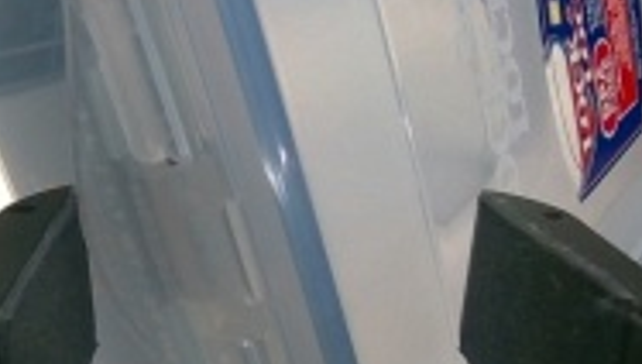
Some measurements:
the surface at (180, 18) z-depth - 11.1 centimetres
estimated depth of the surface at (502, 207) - 11.4 centimetres
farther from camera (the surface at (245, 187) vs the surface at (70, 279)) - The surface at (245, 187)
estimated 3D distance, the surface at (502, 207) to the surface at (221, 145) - 4.4 centimetres
